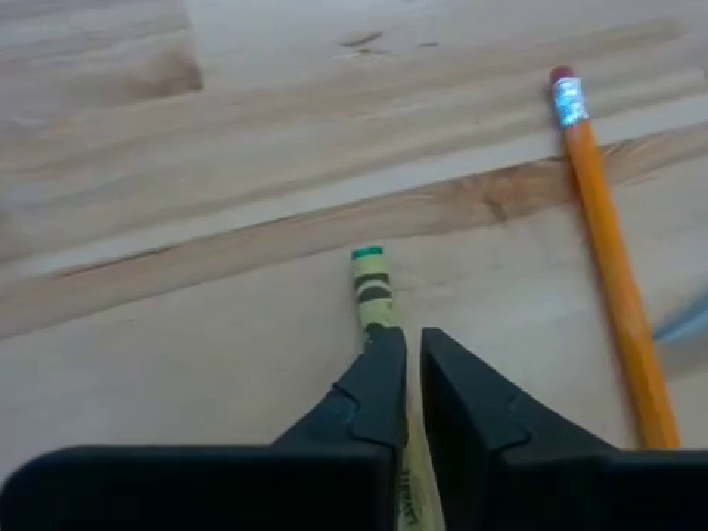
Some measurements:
Query: With a barrier placed midway between the green-tipped yellow-green crayon seen at 370,264 and the orange pencil seen at 623,295, which side of it in the image, right or left, would the arm reach to grab the green-tipped yellow-green crayon seen at 370,264?
Result: Left
Query: Viewing this image upside down (turned, not mirrored), which side of the orange pencil seen at 623,295 is the green-tipped yellow-green crayon seen at 370,264 on, right or left?
Result: Right
